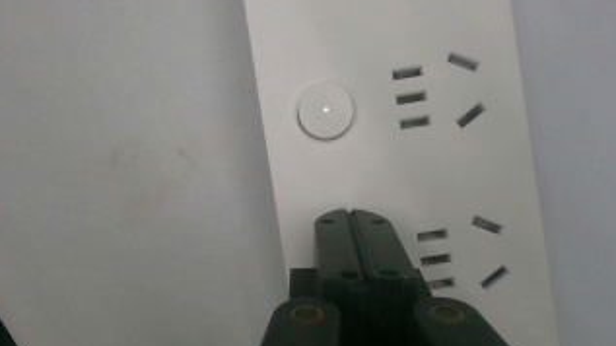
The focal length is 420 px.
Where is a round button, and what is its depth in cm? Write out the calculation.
Location: (325, 105)
Endpoints: (298, 111), (352, 111)
Size in pixels = 352 − 298 = 54 px
Real size ≈ 1.4 cm
Depth = focal length × real size / size in pixels = 420 × 1.4 / 54 = 10.9 cm
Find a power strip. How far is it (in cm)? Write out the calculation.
Location: (387, 69)
Endpoints: (277, 200), (531, 163)
Size in pixels = √((531 − 277)² + (200 − 163)²) = 257 px
Real size ≈ 6.6 cm
Depth = focal length × real size / size in pixels = 420 × 6.6 / 257 = 10.8 cm
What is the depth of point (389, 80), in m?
0.108
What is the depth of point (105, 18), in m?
0.143
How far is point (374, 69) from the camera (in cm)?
10.8
